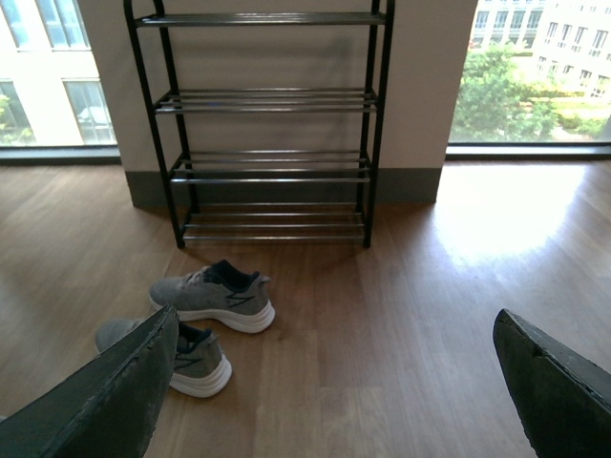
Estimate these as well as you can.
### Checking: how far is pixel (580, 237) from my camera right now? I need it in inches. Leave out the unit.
41.0

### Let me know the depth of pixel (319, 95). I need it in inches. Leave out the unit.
37.8

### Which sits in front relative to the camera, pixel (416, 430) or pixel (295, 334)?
pixel (416, 430)

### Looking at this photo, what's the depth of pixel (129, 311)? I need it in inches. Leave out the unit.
31.4

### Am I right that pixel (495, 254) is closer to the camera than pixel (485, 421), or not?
No.

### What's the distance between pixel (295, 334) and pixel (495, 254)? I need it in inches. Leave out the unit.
22.6

